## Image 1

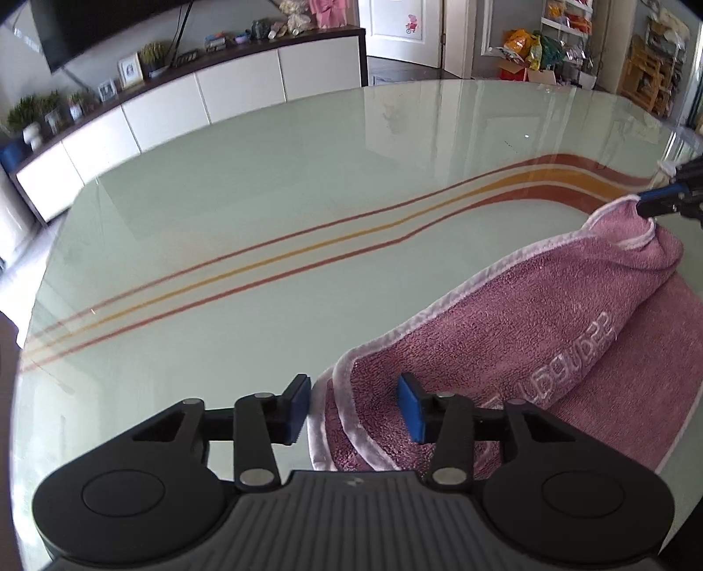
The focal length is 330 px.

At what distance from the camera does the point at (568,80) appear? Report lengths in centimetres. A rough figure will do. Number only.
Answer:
167
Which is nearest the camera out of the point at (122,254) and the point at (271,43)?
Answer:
point at (122,254)
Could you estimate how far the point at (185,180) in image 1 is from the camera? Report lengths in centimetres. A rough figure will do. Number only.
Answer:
33
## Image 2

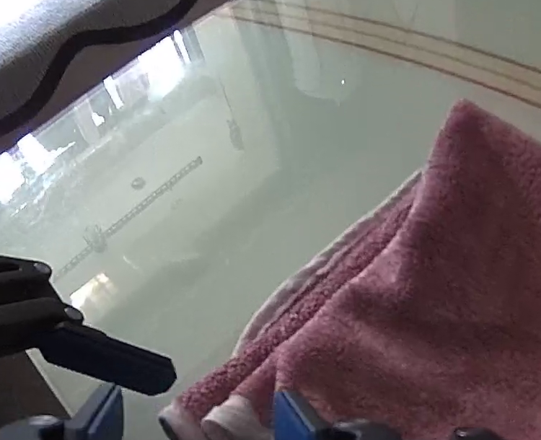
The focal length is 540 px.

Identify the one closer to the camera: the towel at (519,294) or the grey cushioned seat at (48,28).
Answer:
towel
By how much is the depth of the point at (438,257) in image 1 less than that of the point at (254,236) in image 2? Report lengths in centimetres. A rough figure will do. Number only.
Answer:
5
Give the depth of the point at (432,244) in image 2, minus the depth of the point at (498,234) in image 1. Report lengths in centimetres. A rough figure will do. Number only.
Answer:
-5
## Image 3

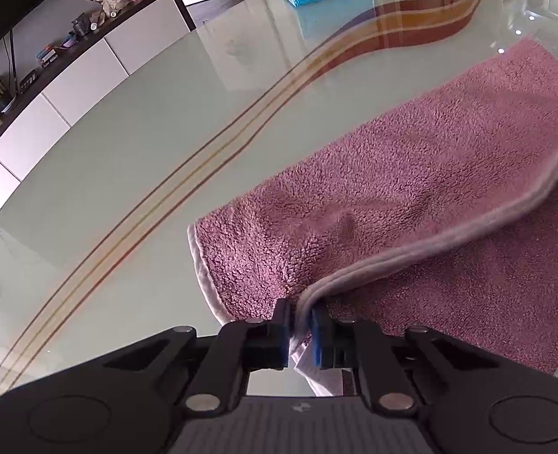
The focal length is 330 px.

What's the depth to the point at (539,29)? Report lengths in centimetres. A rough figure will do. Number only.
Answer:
26
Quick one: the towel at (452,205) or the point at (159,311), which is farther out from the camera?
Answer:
point at (159,311)
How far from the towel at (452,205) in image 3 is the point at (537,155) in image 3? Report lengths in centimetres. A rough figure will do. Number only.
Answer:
8
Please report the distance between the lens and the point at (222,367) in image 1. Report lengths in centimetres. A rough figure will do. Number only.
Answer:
20
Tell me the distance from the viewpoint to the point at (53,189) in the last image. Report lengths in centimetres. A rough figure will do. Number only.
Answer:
37
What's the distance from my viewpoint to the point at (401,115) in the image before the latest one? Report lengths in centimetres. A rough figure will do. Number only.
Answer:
33
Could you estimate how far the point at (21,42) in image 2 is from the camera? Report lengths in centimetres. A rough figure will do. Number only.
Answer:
75
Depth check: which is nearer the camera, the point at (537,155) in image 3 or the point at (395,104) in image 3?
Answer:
point at (537,155) in image 3
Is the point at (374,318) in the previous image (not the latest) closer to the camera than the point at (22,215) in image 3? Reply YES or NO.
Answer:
YES
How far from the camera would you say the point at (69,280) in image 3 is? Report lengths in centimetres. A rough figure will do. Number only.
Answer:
26
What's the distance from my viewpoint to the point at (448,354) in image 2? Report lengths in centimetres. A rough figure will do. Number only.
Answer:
19
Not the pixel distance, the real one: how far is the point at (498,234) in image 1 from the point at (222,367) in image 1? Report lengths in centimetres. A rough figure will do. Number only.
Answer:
23
